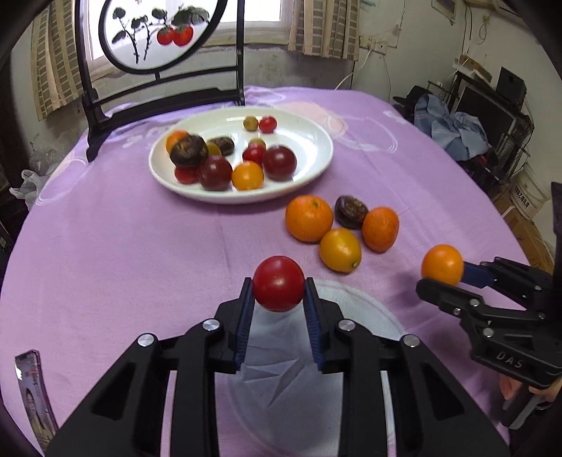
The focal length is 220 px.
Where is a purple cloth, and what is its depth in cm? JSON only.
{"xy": [123, 253], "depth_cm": 18.6}
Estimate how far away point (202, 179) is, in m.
0.217
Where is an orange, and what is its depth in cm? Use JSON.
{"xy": [442, 264], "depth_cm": 12.1}
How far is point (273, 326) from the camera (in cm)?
15.9
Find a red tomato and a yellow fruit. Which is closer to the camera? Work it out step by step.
Red tomato: pixel (278, 283), depth ≈ 10.7 cm
Yellow fruit: pixel (340, 250), depth ≈ 17.3 cm
Comparison: 10.7 < 17.3
Closer: red tomato
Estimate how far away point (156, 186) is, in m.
0.250
